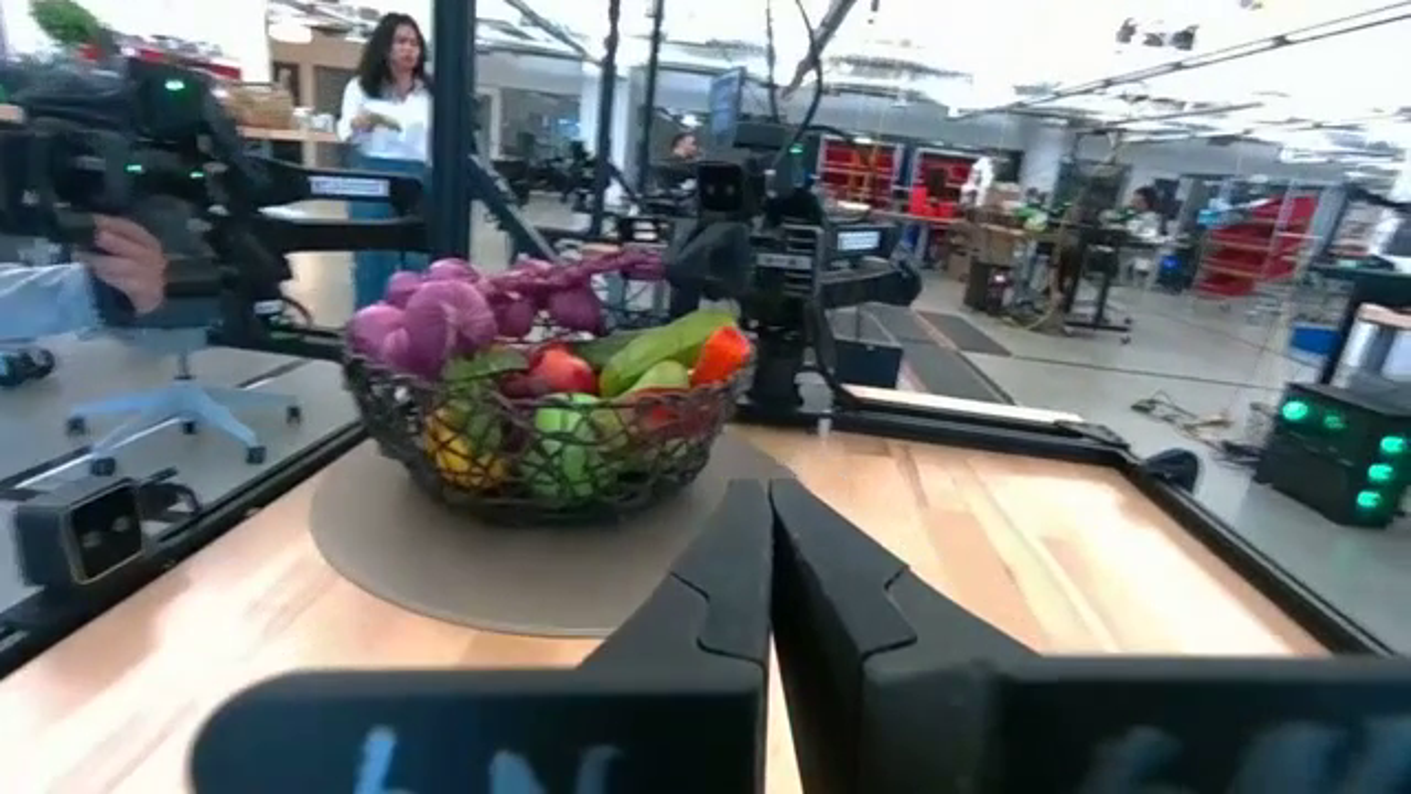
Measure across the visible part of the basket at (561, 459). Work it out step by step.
Real size ≈ 23.9 cm
Opposite edges: (371, 435), (708, 455)
Apparent size = √((708 − 371)² + (455 − 435)²) = 338 px
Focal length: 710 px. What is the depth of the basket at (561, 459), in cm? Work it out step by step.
Distance = focal length × real size ÷ apparent size = 710 × 23.9 ÷ 338 = 50.2 cm
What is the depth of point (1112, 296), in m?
6.081
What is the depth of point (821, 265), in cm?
74.9
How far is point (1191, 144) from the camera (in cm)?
540.1
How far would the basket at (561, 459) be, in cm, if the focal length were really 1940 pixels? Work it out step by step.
Distance = focal length × real size ÷ apparent size = 1940 × 23.9 ÷ 338 = 137.2 cm
